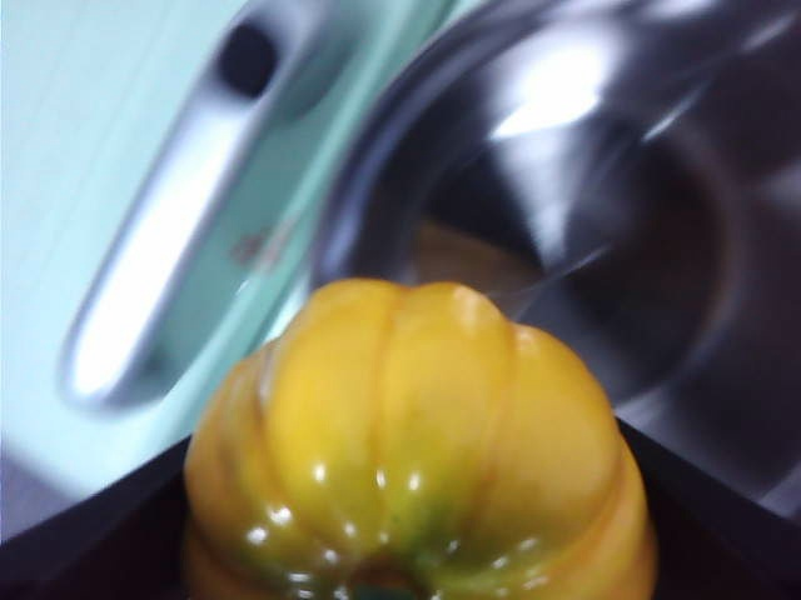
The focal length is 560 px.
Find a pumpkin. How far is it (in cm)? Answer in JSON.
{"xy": [413, 449], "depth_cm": 7.4}
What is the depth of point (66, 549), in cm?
7.4
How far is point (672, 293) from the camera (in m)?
0.185
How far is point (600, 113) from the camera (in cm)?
17.6
